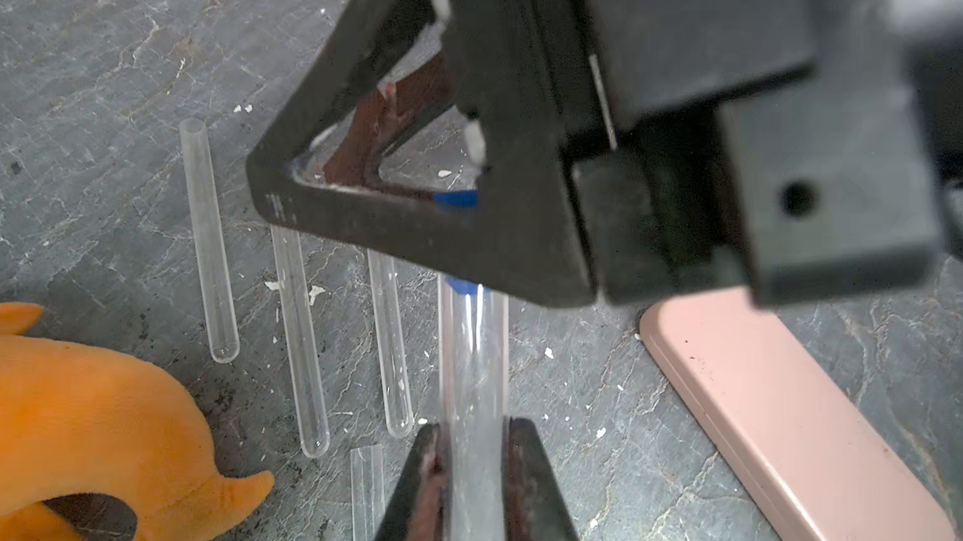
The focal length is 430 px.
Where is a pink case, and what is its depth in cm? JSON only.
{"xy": [855, 516], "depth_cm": 20.7}
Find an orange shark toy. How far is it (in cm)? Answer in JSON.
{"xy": [11, 421], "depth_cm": 16.1}
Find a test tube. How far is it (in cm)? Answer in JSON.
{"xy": [196, 152], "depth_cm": 28.2}
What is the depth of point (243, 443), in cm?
21.5
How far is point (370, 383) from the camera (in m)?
0.236
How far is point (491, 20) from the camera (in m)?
0.062
